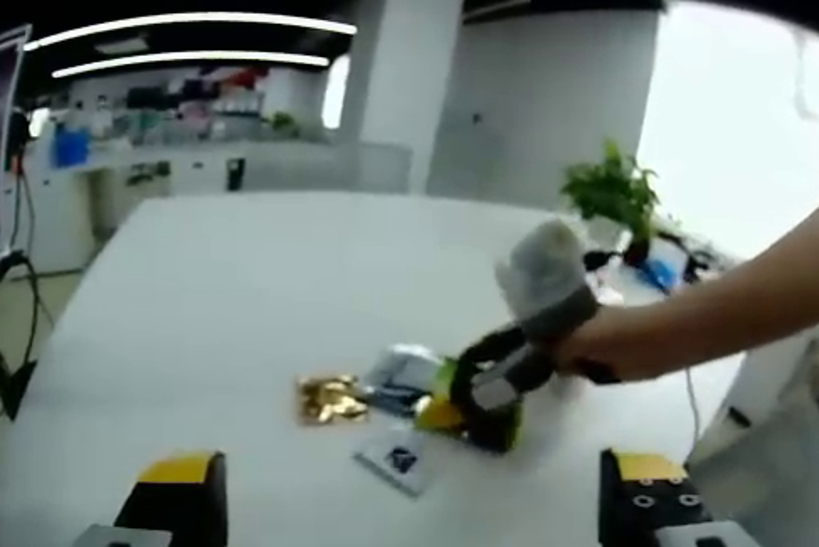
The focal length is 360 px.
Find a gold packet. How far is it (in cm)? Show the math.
Position in the image: (327, 401)
Endpoints: (298, 402), (359, 397)
Apparent span = √((359 − 298)² + (402 − 397)²) = 61 px
Real span ≈ 5.7 cm
Distance from the camera = focal length × real span / apparent span = 360 × 5.7 / 61 = 33.6 cm
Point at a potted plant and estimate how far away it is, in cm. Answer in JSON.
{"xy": [611, 191], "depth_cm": 92.0}
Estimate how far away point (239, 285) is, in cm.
48.6
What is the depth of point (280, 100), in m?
4.287
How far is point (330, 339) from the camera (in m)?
0.411
